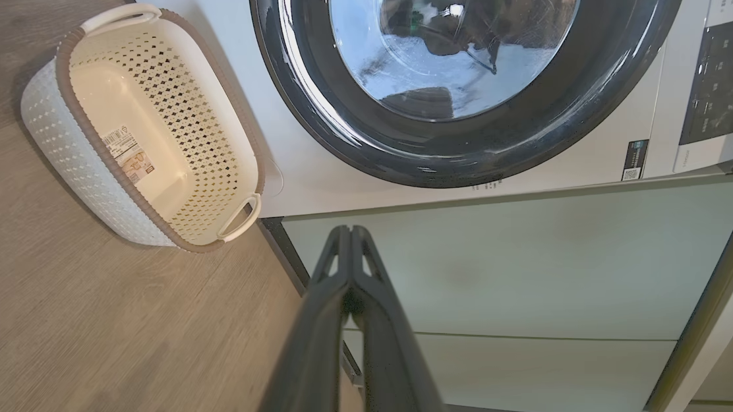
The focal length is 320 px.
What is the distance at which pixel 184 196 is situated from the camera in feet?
1.806

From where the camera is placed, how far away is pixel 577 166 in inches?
19.27

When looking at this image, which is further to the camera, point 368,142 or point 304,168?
point 304,168

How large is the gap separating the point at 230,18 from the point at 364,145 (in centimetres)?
27.2

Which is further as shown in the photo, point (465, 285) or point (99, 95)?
point (465, 285)

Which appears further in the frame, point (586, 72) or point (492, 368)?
point (492, 368)

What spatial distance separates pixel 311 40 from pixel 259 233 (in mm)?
475

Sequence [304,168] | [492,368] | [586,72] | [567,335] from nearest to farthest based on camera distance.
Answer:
[586,72] → [304,168] → [567,335] → [492,368]

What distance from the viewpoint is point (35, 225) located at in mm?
357

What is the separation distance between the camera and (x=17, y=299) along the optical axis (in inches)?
13.21

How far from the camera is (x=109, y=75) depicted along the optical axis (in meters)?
0.441

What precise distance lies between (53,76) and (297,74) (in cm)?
27.5

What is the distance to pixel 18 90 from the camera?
343mm

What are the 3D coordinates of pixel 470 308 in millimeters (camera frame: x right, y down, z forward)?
(240, 237, 768)

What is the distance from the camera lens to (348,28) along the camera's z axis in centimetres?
44.3

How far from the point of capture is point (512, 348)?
81.6 centimetres

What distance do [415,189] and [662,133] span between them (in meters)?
0.352

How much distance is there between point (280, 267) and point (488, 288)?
1.622ft

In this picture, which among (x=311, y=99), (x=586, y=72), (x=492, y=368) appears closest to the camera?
(x=586, y=72)

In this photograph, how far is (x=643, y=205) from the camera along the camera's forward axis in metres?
0.503

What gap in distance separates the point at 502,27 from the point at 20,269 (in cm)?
65.2

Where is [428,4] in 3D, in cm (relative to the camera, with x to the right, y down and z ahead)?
(8.2, -26.7, 41.5)

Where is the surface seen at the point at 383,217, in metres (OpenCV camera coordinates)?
(0.034, 0.022, 0.640)
